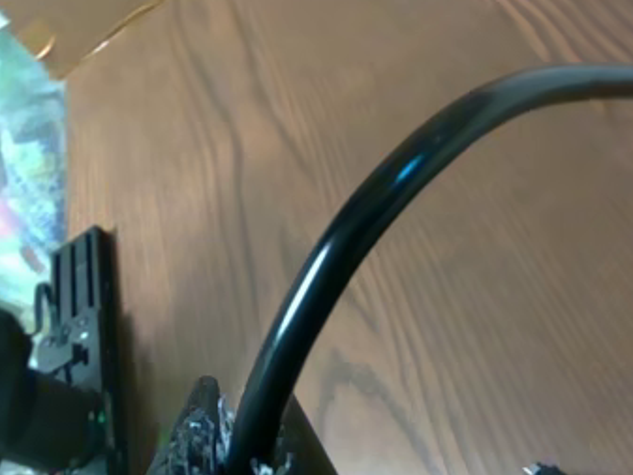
From where this photo was taken, how far away is the spot at pixel column 213, row 323?
A) 458mm B) 668mm
A
Which is at a greater distance from the camera, the spot at pixel column 233, row 299 or the spot at pixel column 98, row 32?
A) the spot at pixel column 98, row 32 B) the spot at pixel column 233, row 299
A
Find the distance between the spot at pixel column 98, row 32 and the spot at pixel column 100, row 453.
A) 839mm B) 595mm
B
Where along the depth axis is the spot at pixel column 113, row 338, counting from the camera?
A) 860mm B) 489mm
B
Range to the spot at pixel column 87, row 248?
A) 545mm B) 999mm
A
Please verify whether the lens is less than 200mm from the spot at pixel column 100, row 453.
A) No B) Yes
A
Quick one: depth of the spot at pixel column 15, row 198?
A) 1480mm B) 952mm
B
Tell me the distance between the spot at pixel column 87, row 248 and the spot at pixel column 213, row 323.
A) 267mm B) 170mm
B
